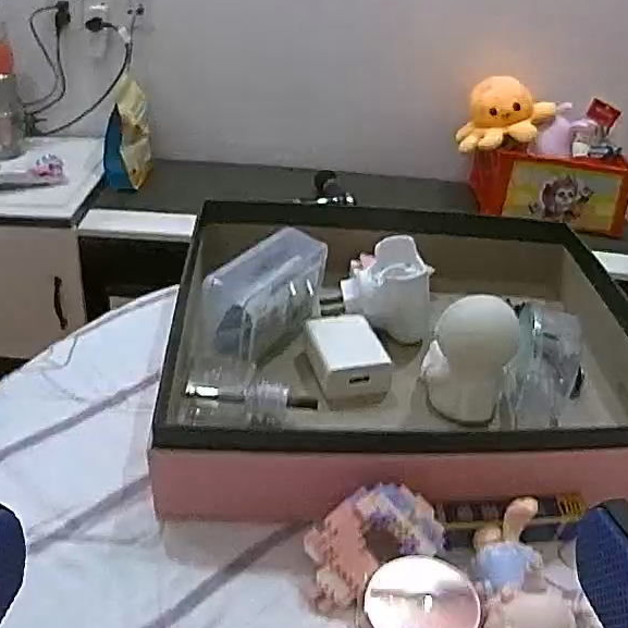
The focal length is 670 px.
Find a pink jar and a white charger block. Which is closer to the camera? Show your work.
Pink jar: pixel (416, 625), depth ~ 21.6 cm
White charger block: pixel (349, 359), depth ~ 37.9 cm
Depths: 21.6 < 37.9
Closer to the camera: pink jar
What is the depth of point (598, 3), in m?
1.279
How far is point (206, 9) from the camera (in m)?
1.333
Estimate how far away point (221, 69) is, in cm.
140.4
